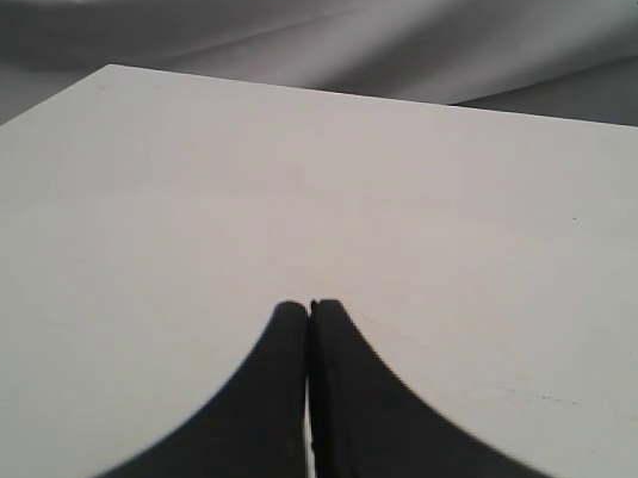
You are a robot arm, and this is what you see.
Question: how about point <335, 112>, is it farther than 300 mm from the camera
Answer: Yes.

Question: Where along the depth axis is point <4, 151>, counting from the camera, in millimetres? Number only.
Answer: 546

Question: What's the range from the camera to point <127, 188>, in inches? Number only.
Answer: 19.8

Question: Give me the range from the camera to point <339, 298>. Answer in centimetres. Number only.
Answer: 39.7

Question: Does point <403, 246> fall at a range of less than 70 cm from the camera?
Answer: Yes.

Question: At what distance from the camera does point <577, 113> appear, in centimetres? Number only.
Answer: 87.9

